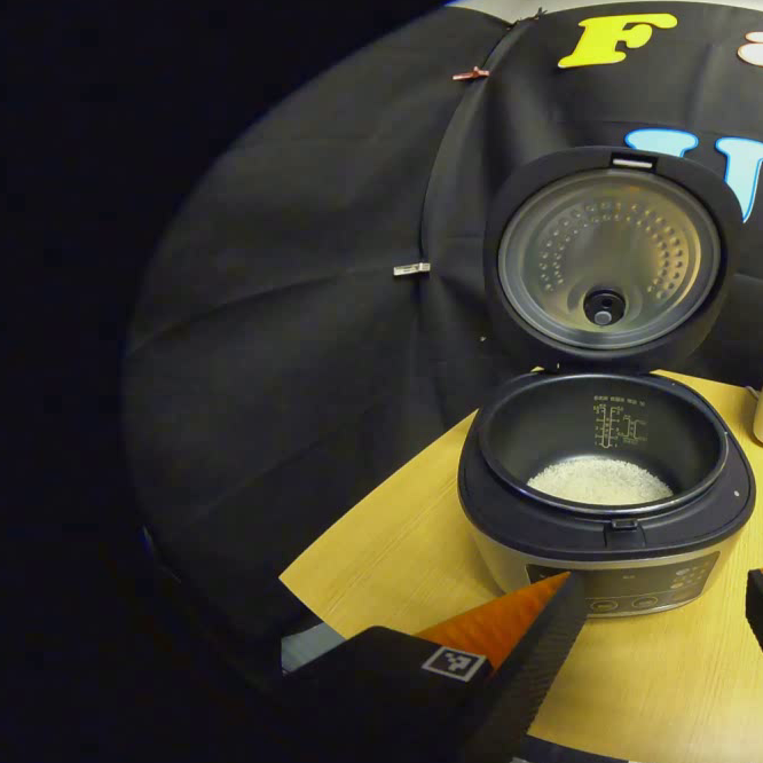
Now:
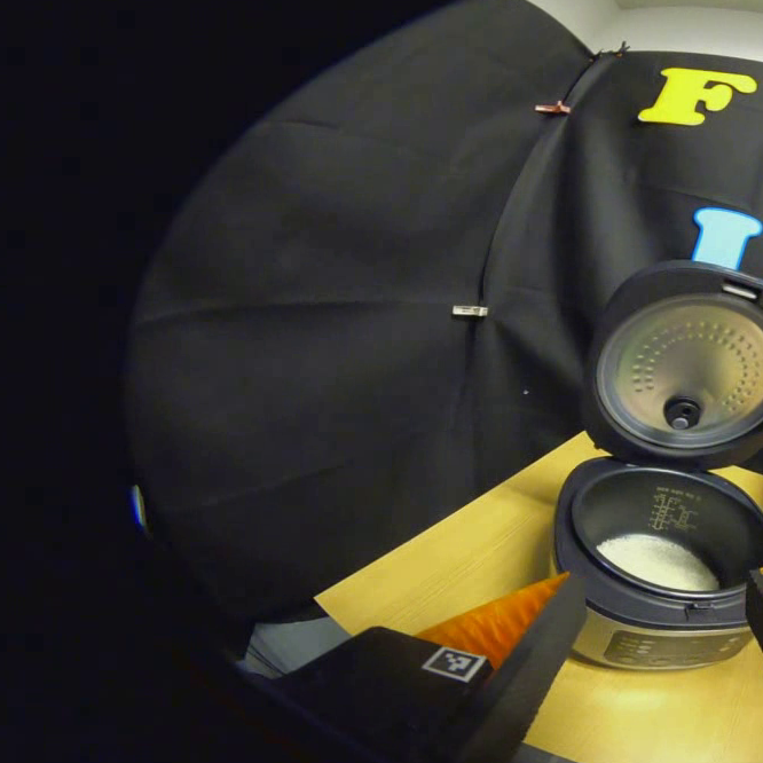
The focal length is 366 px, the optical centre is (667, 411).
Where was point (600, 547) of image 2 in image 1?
[539, 475]
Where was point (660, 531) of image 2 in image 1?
[610, 449]
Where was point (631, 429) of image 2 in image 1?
[551, 333]
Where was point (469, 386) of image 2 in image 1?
[424, 345]
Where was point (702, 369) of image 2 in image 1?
[617, 255]
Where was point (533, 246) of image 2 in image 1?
[466, 197]
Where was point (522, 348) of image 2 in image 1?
[471, 296]
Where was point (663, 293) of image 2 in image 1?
[549, 179]
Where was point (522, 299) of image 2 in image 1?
[463, 248]
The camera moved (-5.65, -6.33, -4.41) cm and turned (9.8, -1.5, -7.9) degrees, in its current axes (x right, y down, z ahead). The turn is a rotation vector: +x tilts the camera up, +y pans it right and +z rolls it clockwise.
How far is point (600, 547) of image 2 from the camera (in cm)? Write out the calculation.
Match in image 1: (539, 475)
Lens distortion: too large to triangulate
Estimated depth: about 39.6 cm
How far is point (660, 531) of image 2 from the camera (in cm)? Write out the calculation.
Match in image 1: (610, 449)
Lens distortion: too large to triangulate
Estimated depth: about 44.4 cm
